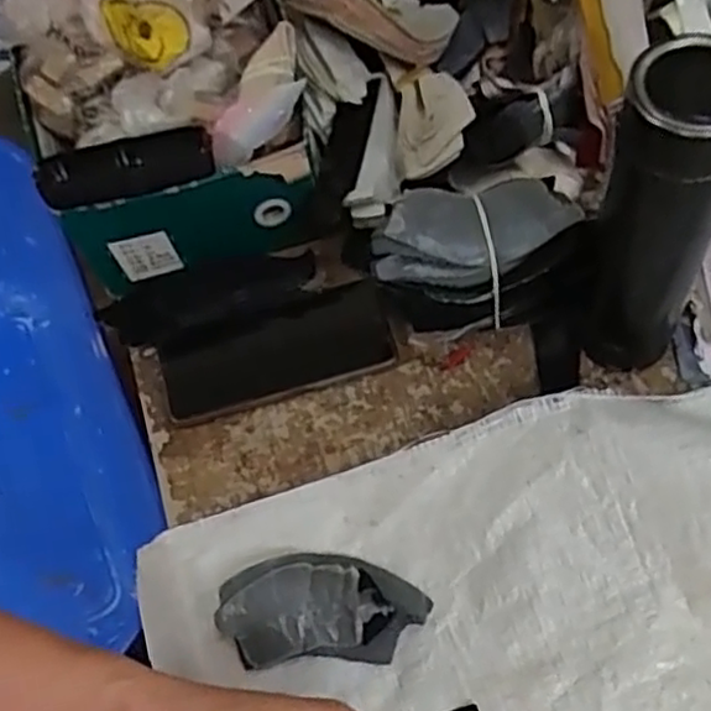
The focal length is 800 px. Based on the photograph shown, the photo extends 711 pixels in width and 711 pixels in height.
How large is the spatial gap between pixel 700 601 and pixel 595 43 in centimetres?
37.6

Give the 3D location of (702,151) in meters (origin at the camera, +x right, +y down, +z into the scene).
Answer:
(0.166, -0.097, 0.380)

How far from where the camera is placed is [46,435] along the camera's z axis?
2.919 feet

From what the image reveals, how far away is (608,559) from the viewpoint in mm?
475

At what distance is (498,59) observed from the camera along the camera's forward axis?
64.4 centimetres

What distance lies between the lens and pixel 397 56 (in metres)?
0.629

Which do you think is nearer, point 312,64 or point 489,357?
point 489,357

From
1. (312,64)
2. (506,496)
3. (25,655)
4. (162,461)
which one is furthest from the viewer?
(312,64)

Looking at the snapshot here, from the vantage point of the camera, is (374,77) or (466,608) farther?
(374,77)

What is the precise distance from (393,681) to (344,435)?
6.72 inches

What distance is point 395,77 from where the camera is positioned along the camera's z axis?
65.2 centimetres

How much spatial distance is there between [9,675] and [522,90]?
0.496m

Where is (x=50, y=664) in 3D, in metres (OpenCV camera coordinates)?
(-0.116, 0.118, 0.308)

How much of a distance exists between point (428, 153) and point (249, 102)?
13.2 cm

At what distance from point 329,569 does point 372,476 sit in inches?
2.66

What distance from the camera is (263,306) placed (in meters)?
0.610

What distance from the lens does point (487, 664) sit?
0.466 metres

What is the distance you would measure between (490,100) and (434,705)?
1.379 ft

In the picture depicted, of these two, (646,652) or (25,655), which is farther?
(646,652)

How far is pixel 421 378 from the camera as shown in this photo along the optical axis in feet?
1.866

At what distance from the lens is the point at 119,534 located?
80.7cm

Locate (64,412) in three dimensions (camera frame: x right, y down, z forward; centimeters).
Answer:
(-30.8, 6.3, 89.0)

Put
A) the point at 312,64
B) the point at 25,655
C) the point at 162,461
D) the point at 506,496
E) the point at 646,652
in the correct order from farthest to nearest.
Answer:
the point at 312,64 > the point at 162,461 > the point at 506,496 > the point at 646,652 > the point at 25,655
